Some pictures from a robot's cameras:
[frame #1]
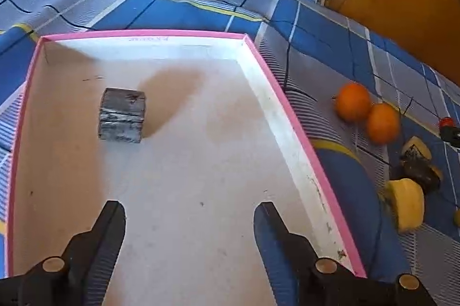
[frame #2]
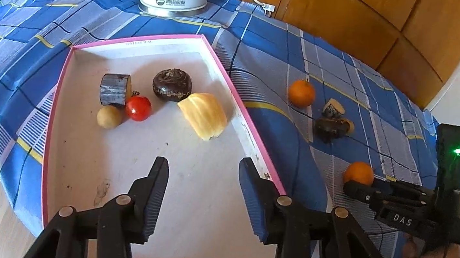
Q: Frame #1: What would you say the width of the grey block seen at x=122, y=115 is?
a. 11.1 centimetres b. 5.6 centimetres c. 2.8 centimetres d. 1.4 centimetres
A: c. 2.8 centimetres
